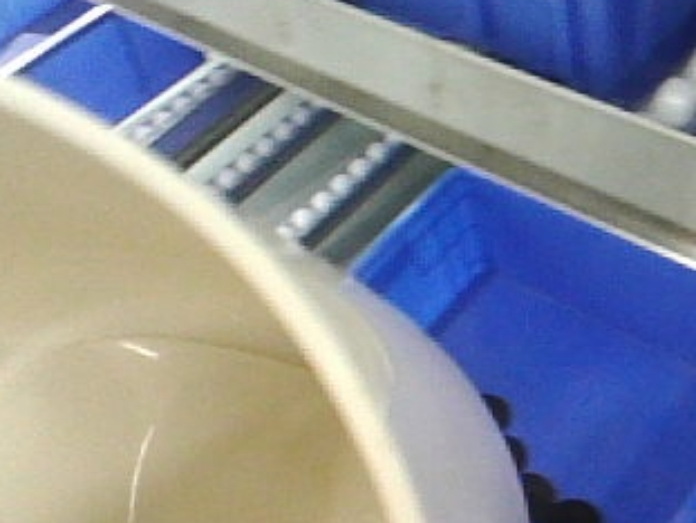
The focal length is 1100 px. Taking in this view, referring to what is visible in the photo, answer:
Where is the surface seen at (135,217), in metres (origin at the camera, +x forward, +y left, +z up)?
(0.138, 0.025, 0.005)

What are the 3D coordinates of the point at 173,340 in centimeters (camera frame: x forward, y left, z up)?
(17.5, 2.7, -1.2)

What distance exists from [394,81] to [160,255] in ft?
1.787

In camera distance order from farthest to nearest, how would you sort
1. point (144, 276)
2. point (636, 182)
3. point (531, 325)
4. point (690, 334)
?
point (531, 325) → point (690, 334) → point (636, 182) → point (144, 276)

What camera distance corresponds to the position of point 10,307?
0.550ft

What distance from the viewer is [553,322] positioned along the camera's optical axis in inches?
43.25

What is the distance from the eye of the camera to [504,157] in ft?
2.133

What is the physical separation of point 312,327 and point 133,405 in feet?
0.296

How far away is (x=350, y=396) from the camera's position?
91 millimetres

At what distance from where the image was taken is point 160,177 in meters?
0.099

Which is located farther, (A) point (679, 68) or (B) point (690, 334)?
(B) point (690, 334)

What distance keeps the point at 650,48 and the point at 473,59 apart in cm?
11.8

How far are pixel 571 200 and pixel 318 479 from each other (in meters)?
0.484

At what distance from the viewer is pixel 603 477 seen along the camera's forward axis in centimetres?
103.6

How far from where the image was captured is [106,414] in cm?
17.7

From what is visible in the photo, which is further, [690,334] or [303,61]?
[690,334]

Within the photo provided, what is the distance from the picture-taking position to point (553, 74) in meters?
0.662

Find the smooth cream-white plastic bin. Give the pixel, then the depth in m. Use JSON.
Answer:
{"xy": [34, 499], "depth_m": 0.176}
